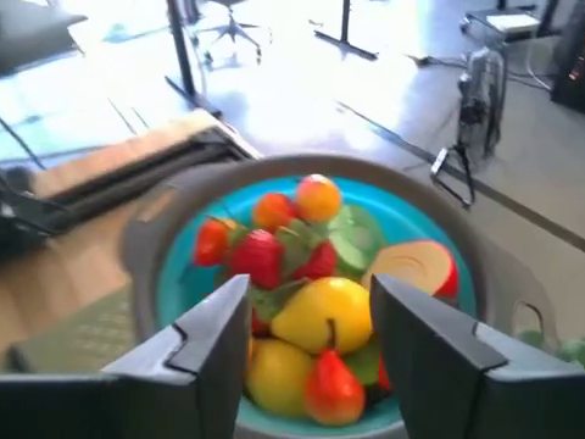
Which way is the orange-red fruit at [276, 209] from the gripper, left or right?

left

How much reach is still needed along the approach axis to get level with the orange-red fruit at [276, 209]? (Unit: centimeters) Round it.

approx. 16 cm

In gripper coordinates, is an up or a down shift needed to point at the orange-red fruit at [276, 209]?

down

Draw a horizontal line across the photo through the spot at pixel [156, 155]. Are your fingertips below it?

yes

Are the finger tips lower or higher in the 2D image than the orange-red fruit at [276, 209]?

lower

